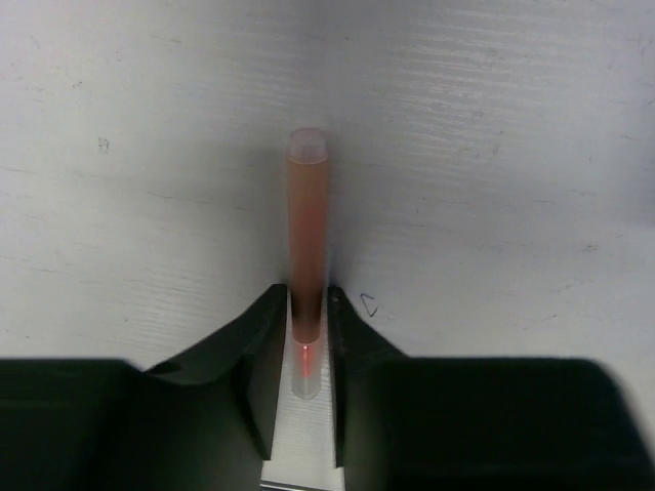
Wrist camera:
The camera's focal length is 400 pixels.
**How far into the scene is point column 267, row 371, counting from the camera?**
The depth is 108 mm.

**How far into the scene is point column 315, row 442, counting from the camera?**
The depth is 225 mm.

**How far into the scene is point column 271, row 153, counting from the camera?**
The depth is 116 mm.

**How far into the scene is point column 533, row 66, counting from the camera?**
The depth is 96 mm.

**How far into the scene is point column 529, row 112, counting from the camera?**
The depth is 103 mm.

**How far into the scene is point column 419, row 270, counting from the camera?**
The depth is 139 mm.

